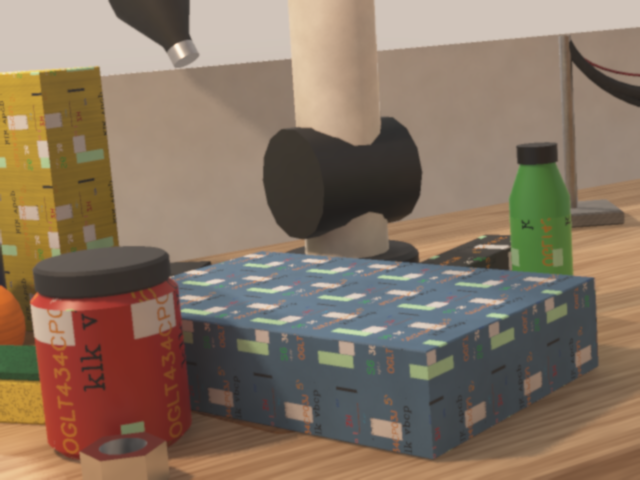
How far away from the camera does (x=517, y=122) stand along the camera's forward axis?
1677 mm

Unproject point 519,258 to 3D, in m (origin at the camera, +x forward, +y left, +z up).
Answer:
(0.875, -0.147, -0.014)

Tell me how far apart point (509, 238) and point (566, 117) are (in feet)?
0.972

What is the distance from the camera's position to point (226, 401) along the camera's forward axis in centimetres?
70.3

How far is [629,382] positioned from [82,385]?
0.324m

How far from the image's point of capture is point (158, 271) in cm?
65.1

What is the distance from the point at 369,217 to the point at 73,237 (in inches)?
9.45

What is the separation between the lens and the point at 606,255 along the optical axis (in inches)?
42.93

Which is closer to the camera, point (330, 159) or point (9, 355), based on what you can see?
point (9, 355)

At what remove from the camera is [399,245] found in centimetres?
102.2

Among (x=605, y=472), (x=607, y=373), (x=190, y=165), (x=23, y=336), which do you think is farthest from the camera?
(x=190, y=165)

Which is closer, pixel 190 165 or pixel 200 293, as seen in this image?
pixel 200 293

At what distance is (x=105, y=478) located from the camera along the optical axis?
0.593 meters

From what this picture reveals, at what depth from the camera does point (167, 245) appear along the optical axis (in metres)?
1.419

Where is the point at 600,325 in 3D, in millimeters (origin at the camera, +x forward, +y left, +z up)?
(850, -201, -61)

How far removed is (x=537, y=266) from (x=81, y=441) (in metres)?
0.375

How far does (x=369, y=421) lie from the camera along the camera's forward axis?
63.3 centimetres
